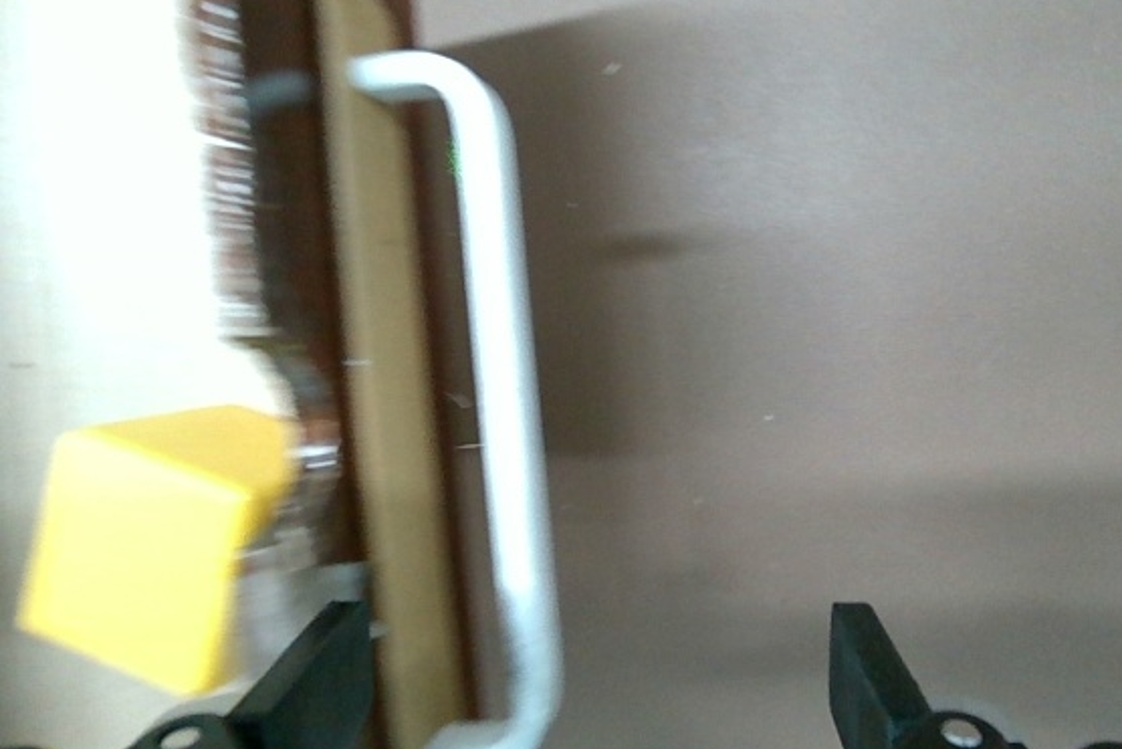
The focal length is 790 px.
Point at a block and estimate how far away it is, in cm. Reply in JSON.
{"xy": [150, 536], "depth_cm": 17.2}
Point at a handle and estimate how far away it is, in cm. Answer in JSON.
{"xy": [493, 404], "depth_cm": 17.6}
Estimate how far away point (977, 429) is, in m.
0.284
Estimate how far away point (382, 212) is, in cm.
18.4
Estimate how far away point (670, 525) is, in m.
0.315
